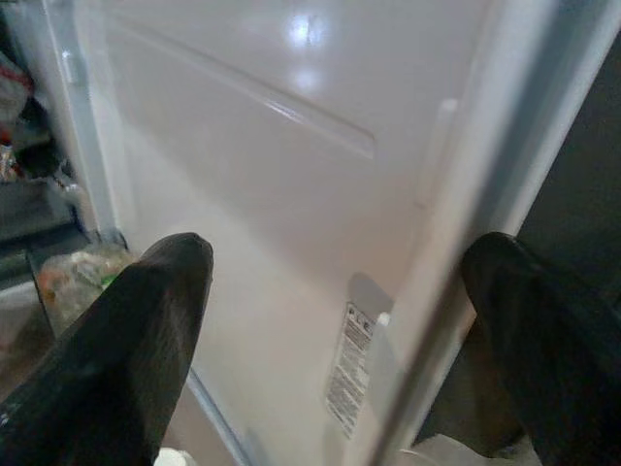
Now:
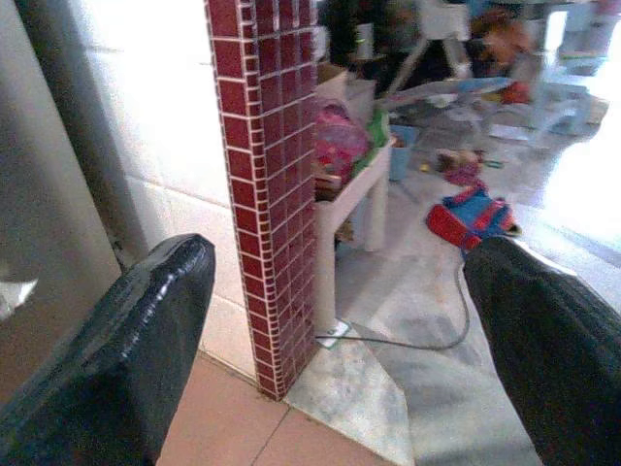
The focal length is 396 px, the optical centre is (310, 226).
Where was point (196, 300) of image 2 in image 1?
on the gripper
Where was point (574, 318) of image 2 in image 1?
on the gripper
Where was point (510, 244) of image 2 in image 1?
on the gripper
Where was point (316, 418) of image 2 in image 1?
out of view
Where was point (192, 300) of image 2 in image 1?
on the gripper
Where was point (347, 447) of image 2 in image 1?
out of view
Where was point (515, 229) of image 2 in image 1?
out of view
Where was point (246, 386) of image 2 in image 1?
out of view
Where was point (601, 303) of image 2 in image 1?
on the gripper
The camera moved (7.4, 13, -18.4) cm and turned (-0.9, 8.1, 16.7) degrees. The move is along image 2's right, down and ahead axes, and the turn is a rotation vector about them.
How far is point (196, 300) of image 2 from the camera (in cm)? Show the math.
Match in image 1: it moves with the camera, so can't triangulate
Estimated depth ≈ 8.8 cm
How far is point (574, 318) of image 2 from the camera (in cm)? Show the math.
Match in image 1: it moves with the camera, so can't triangulate
Estimated depth ≈ 6.4 cm
